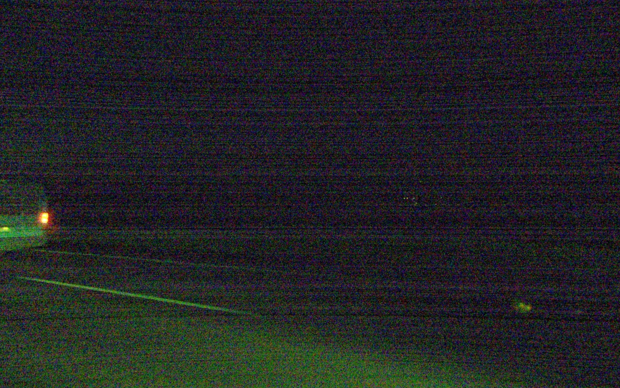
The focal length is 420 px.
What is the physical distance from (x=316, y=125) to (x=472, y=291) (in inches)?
1443

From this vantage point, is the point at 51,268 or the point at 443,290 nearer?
the point at 443,290

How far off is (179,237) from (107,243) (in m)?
4.63

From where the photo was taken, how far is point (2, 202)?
12.2 m

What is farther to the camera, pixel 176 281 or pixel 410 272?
pixel 410 272

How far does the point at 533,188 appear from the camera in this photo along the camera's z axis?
2226 centimetres

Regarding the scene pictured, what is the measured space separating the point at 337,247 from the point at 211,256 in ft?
13.8

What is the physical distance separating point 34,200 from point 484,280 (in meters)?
13.0

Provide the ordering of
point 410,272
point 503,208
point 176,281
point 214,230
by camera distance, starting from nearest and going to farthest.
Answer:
1. point 176,281
2. point 410,272
3. point 214,230
4. point 503,208

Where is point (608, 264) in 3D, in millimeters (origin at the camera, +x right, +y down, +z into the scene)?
(7299, 1668, 10605)

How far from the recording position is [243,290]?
8114 mm

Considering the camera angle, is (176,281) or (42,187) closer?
(176,281)

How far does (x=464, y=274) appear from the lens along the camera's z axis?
10.4 m

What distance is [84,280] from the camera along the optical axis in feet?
29.4

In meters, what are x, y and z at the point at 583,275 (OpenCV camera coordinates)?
(6.55, 1.89, 10.36)

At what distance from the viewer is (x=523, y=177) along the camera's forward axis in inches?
896

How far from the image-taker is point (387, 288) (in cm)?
848

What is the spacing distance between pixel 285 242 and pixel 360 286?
21.7ft

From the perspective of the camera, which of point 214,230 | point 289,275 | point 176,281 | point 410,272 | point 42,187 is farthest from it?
point 214,230

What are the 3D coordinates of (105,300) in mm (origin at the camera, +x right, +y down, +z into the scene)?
(-3476, 1732, 7036)

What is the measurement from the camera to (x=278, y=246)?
15.1 metres

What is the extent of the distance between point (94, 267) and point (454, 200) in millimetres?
45027

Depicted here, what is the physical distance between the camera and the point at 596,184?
82.0ft
